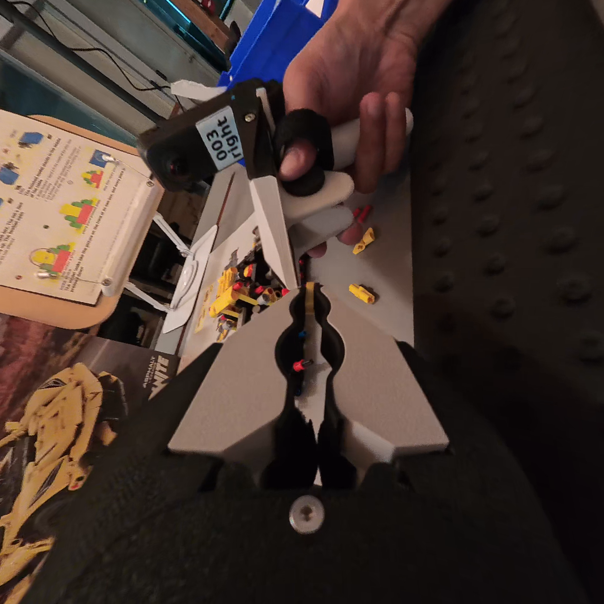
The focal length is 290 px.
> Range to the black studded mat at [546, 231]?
~112 millimetres
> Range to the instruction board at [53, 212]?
~473 millimetres
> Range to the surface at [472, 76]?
~178 millimetres
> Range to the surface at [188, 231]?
~3587 millimetres
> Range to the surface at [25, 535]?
~327 millimetres
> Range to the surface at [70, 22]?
~3809 millimetres
